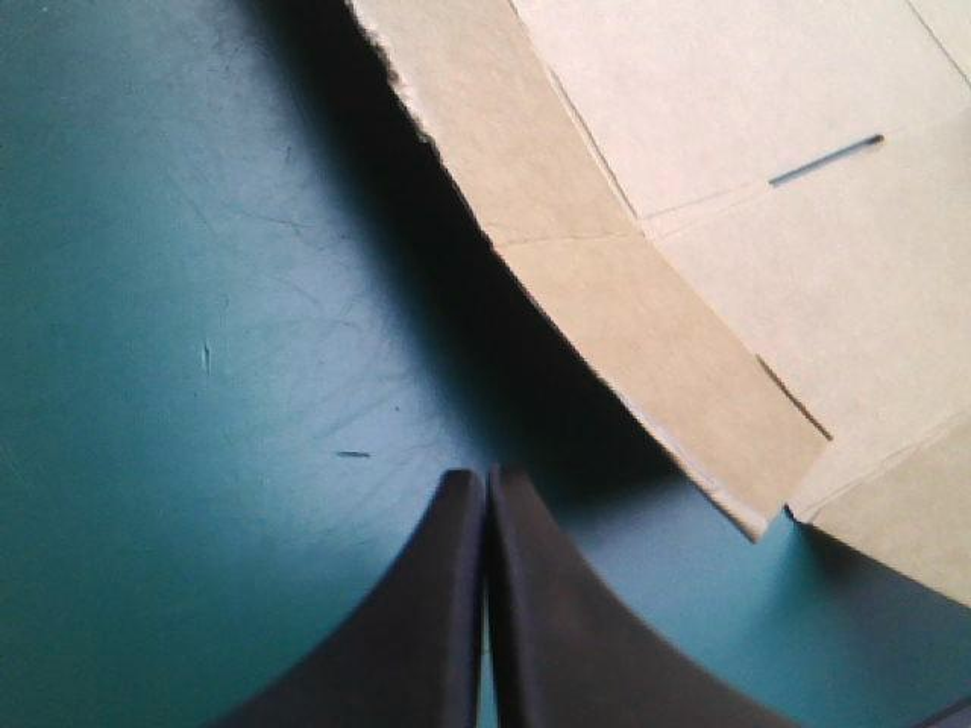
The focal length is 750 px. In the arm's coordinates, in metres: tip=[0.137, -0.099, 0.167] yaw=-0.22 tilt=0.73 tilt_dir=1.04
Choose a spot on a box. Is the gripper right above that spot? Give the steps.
Box: pixel (729, 228)
Spot straight below the gripper: (395, 551)
Error right in the picture ≈ 0.118 m
Error up in the picture ≈ 0.109 m
Picture right, in the arm's axes = (cos(yaw), sin(yaw)) = (cos(-0.22), sin(-0.22)) = (0.976, -0.218)
Picture up, in the arm's axes = (-sin(yaw), cos(yaw)) = (0.218, 0.976)
Move = error right * picture right + error up * picture up = 0.118 * (0.976, -0.218) + 0.109 * (0.218, 0.976) = (0.139, 0.081) m
Goal = tip + move = (0.137, -0.099) + (0.139, 0.081) = (0.276, -0.018) m
Length of the move = sqrt(0.139^2 + 0.081^2) = 0.161 m
Lined up (within 0.02 m)? 0.161 >= 0.02, so no
